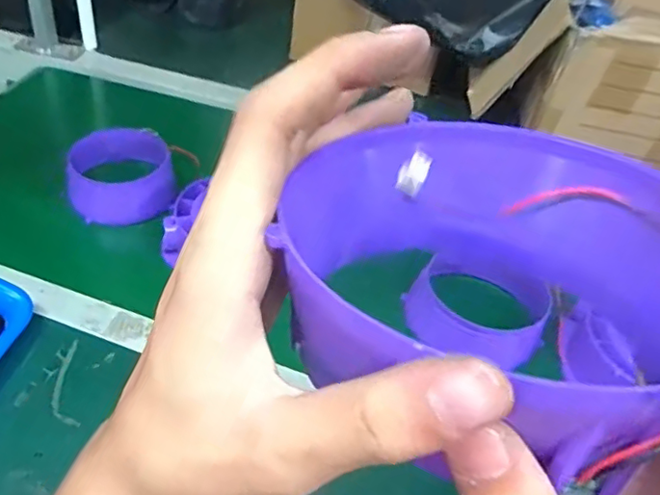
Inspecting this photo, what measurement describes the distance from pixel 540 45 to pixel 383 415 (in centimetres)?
69.6

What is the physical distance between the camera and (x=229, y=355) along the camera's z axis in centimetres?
15.5

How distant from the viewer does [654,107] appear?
0.748m

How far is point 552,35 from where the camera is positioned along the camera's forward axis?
28.54 inches

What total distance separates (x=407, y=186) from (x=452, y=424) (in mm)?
62

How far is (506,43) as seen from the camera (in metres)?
0.794

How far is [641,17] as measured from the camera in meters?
0.694

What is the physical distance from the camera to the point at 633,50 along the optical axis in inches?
28.03

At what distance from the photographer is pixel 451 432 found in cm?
12.3

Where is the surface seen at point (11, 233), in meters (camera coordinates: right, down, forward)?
(-0.477, -0.021, 0.820)

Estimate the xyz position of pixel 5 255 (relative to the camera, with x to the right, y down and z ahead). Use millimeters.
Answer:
(-487, 12, 819)

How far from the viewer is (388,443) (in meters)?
0.126

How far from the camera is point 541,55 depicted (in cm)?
73.6

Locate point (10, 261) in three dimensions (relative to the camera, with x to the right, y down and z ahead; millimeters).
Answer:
(-483, 21, 824)

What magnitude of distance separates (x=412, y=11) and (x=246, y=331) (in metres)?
0.663
